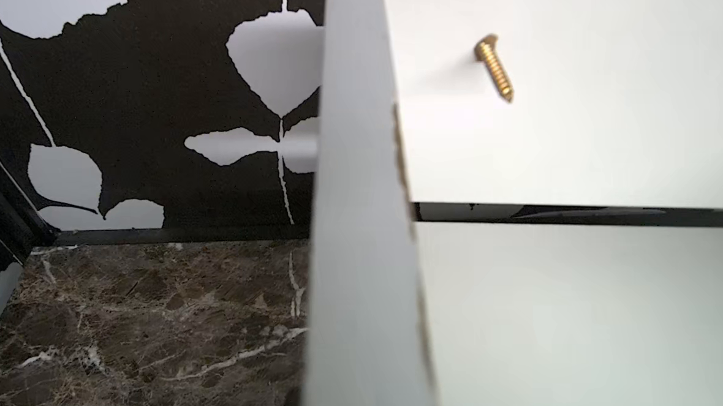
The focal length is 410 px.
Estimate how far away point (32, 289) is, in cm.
42.4
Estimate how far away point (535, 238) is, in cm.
16.6
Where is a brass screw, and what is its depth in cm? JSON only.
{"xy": [484, 48], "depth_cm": 10.6}
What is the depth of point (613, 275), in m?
0.159
